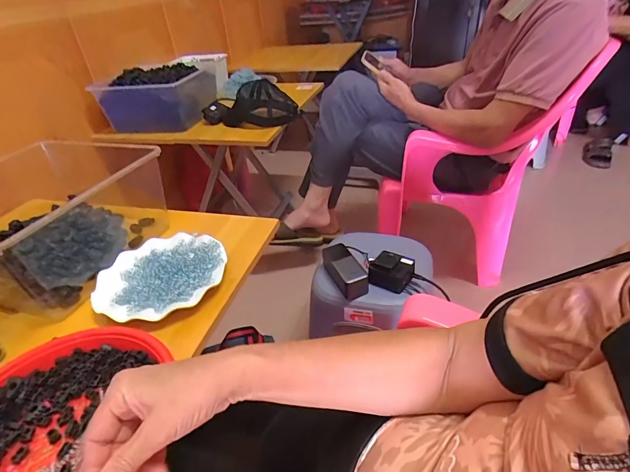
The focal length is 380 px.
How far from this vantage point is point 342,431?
38.7 centimetres

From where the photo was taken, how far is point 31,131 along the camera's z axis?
103.3cm

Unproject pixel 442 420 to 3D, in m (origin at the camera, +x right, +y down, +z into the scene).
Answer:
(0.114, 0.166, 0.337)

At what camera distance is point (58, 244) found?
622 mm

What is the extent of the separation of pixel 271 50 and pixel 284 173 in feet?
3.381

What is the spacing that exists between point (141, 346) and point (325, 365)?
249 mm

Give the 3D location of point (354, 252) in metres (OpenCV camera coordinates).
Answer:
(0.096, 0.041, 0.925)

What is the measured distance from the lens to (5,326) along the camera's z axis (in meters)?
0.523

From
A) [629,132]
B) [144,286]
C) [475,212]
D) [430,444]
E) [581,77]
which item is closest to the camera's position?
[430,444]

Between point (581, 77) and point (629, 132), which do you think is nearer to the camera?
point (581, 77)

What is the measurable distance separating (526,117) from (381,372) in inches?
31.39

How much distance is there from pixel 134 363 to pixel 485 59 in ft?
3.660

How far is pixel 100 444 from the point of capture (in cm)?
28.6

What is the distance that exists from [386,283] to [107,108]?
0.983 meters

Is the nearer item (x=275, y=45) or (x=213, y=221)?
(x=213, y=221)

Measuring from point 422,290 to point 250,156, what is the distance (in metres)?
1.049

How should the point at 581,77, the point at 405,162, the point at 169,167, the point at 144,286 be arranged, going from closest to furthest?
1. the point at 144,286
2. the point at 581,77
3. the point at 405,162
4. the point at 169,167

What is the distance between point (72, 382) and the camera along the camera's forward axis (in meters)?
0.430

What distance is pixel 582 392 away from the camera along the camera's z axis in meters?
0.217

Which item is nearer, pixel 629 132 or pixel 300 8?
pixel 629 132

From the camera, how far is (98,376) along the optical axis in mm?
430

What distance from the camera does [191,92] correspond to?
125.2cm

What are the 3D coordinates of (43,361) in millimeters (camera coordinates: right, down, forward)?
(-328, 152, 455)
